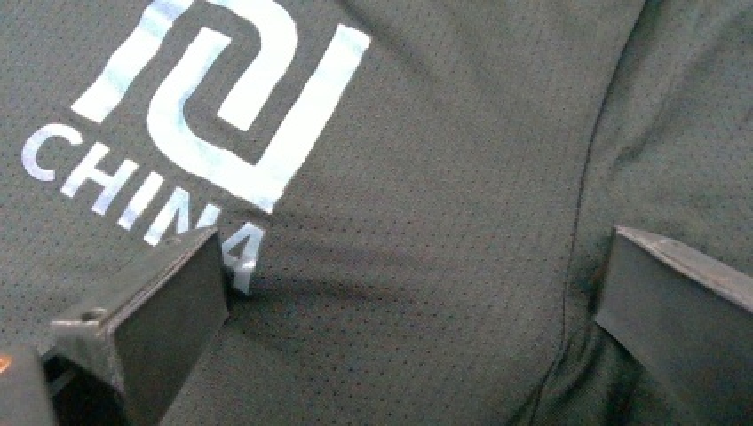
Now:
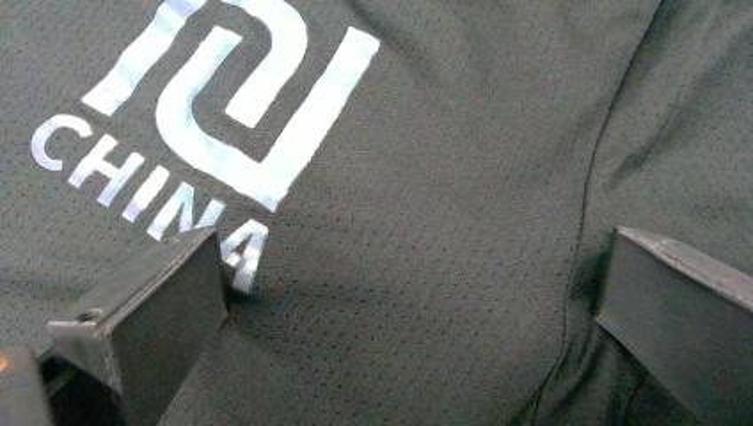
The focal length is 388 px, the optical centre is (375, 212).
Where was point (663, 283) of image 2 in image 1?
on the gripper
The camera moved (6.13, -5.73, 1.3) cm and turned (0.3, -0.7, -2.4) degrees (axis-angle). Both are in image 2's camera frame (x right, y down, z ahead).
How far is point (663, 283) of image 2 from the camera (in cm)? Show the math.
Same point in image 1: it moves with the camera, so can't triangulate
Estimated depth ≈ 7.3 cm
